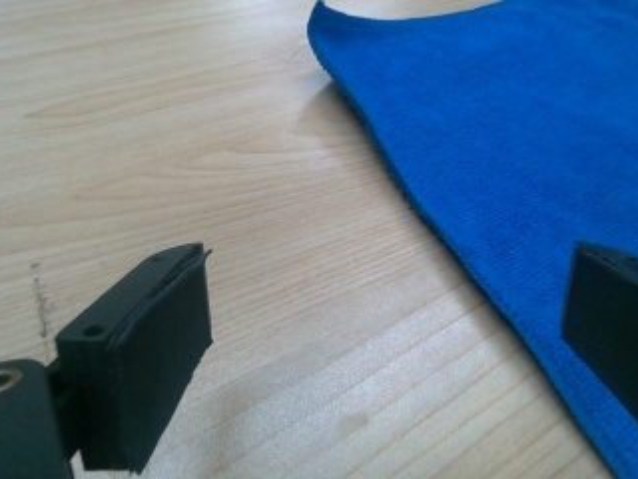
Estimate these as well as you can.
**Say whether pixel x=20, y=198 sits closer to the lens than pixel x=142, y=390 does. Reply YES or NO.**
NO

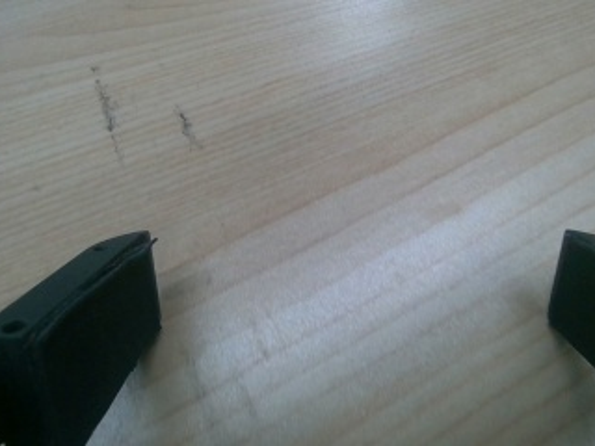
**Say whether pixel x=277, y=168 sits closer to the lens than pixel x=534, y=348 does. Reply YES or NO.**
NO

